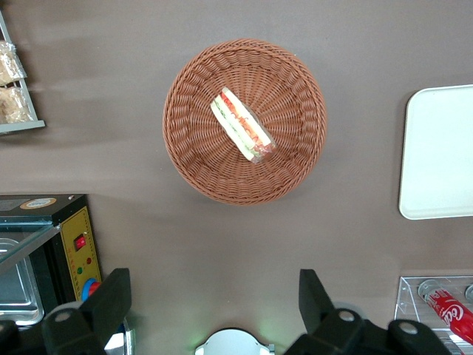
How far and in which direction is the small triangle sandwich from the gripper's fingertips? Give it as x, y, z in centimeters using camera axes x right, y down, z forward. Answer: (1.8, -14.3, 30.6)
